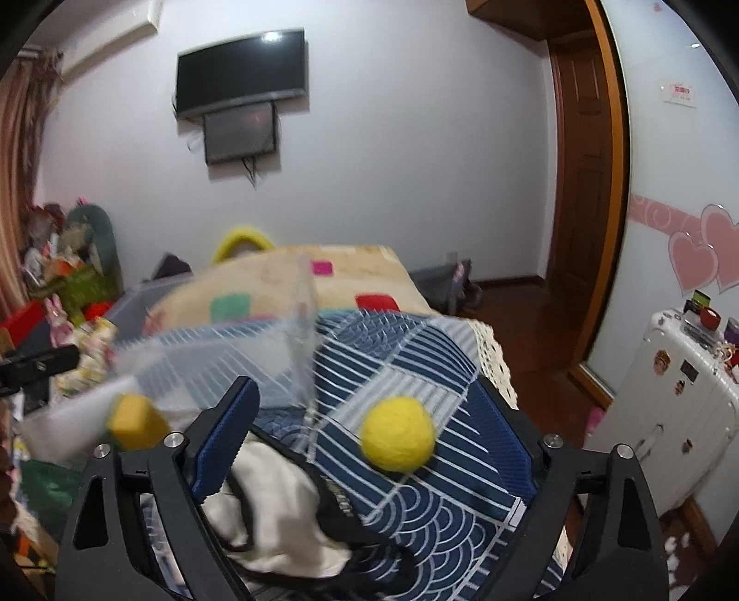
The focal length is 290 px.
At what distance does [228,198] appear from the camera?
1.36 meters

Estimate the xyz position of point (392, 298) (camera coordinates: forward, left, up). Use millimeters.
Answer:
(638, -68, 19)

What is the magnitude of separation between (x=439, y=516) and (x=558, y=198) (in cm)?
218.5

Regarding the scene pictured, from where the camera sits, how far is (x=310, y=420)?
0.667 ft

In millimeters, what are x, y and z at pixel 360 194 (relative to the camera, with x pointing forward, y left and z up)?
(1503, 7, 623)

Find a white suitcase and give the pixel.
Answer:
[670,407]

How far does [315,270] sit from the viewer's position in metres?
0.78

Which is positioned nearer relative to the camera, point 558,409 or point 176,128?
point 558,409

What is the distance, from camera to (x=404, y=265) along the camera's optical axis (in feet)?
5.75

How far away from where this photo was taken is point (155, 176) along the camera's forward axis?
118.5 cm

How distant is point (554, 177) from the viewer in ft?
5.13

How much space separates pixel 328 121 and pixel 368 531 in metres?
1.61

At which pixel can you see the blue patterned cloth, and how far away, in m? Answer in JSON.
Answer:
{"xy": [416, 370], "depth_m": 0.235}

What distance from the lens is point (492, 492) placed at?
0.458 ft

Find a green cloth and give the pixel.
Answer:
[46, 481]

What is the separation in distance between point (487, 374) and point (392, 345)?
4.04 inches

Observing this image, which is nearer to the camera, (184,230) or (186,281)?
(186,281)

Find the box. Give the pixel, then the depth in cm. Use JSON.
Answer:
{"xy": [222, 352], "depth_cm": 18.1}

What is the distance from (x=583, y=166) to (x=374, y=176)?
1.39 meters

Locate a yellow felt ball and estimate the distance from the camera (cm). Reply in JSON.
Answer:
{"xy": [397, 439], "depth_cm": 15.4}

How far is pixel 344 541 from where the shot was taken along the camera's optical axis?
0.11 metres

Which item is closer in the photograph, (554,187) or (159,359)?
(159,359)

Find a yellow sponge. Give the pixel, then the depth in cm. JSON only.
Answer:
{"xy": [134, 421], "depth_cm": 12.4}
